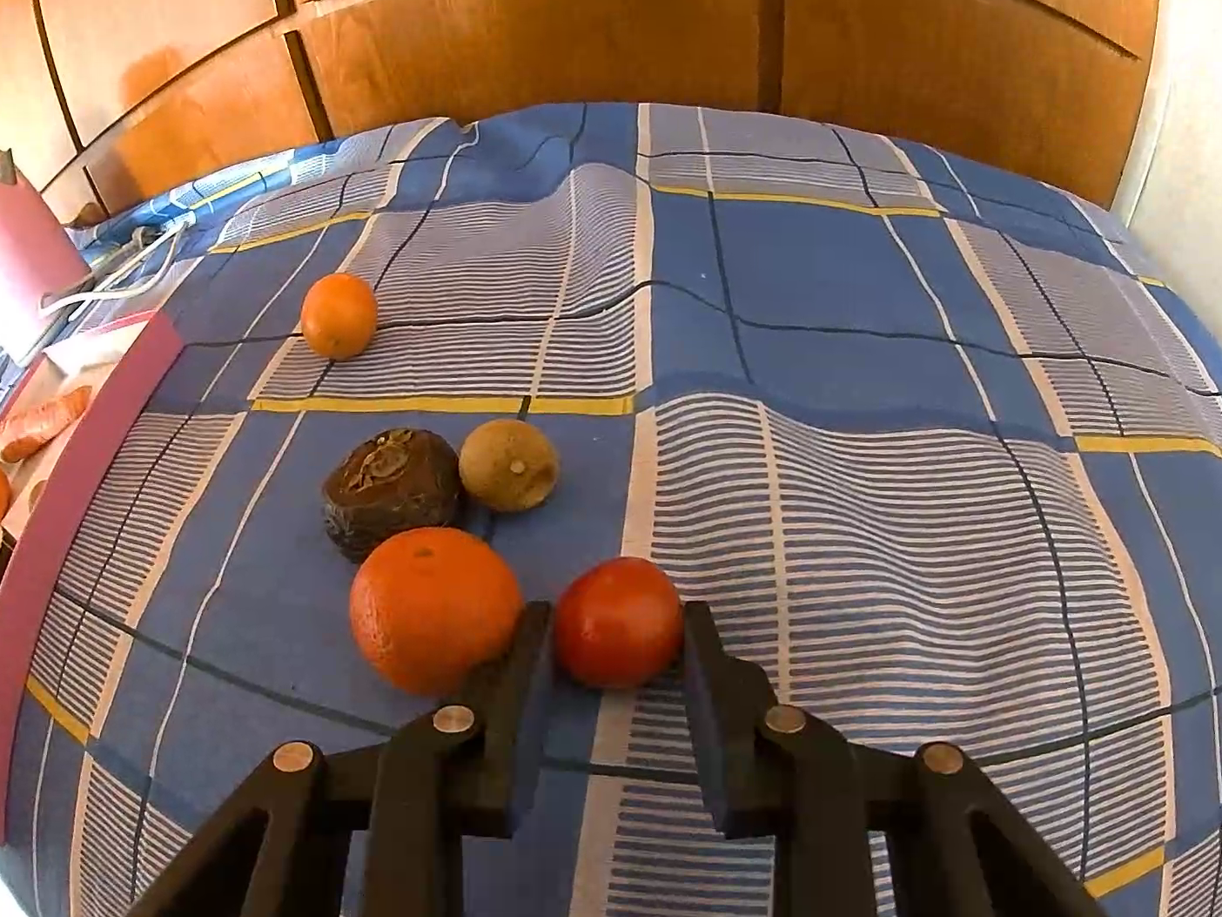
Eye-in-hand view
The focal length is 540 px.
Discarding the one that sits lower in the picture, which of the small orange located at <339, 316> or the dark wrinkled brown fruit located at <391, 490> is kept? the small orange
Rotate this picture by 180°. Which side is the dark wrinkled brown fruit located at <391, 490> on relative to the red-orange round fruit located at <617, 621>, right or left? right
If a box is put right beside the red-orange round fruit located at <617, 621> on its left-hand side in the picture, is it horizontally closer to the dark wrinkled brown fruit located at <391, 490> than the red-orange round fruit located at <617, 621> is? yes
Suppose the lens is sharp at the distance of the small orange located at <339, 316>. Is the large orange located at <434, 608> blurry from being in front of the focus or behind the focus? in front of the focus
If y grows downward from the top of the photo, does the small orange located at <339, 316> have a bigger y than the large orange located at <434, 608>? no
